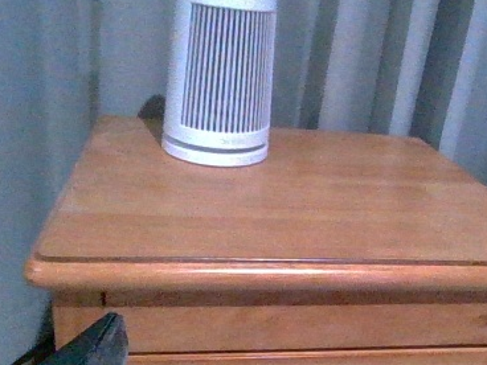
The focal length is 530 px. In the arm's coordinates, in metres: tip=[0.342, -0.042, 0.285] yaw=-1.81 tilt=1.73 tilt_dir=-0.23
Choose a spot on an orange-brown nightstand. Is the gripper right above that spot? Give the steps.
Orange-brown nightstand: at (302, 205)
Spot straight below the gripper: below the image
Gap right in the image ~ 0.021 m
Gap up in the image ~ 0.397 m
Image right, in the arm's axes = (cos(yaw), sin(yaw)) = (cos(-1.81), sin(-1.81)) = (-0.237, -0.972)
Image up, in the arm's axes = (-sin(yaw), cos(yaw)) = (0.972, -0.237)
Move = gap right * image right + gap up * image up = 0.021 * (-0.237, -0.972) + 0.397 * (0.972, -0.237) = (0.381, -0.115) m
Goal = tip + move = (0.342, -0.042) + (0.381, -0.115) = (0.723, -0.157) m
Distance to move = sqrt(0.381**2 + (-0.115)**2) = 0.398 m
Lined up (within 0.02 m)? 0.398 >= 0.02, so no
